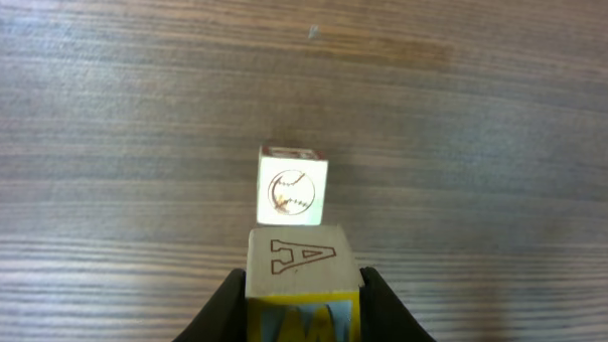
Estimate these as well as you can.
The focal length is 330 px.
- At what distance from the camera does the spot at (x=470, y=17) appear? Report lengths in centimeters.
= 20
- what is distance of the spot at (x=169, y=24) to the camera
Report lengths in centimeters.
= 17
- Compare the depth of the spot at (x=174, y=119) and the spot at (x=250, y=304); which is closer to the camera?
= spot at (x=250, y=304)
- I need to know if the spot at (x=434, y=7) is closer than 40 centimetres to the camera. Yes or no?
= Yes
